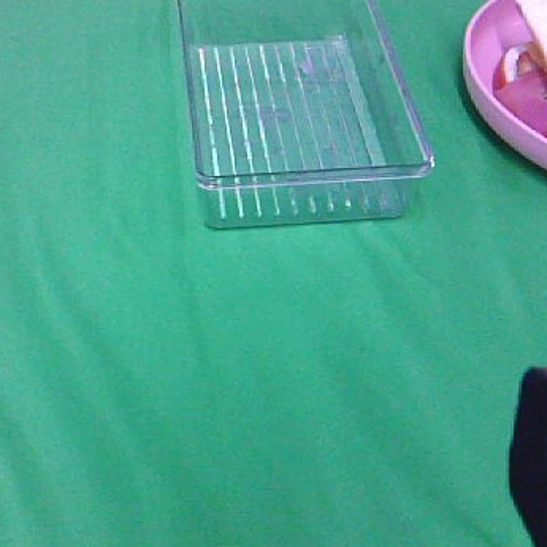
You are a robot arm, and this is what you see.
> How far off are the gripper fingertips from the plate @ (498, 111) (millimeters)? A rough figure will do.
424 mm.
